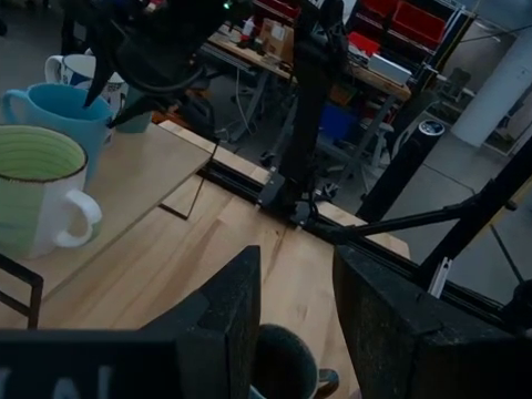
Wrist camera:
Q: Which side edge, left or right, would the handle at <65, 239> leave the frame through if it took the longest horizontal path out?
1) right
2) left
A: 1)
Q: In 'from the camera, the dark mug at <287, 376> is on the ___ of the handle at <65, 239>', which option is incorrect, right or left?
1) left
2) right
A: 1)
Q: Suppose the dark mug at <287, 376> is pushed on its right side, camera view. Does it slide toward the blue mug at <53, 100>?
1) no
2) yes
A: 2)
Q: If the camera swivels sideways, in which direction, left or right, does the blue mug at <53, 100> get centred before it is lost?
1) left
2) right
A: 1)
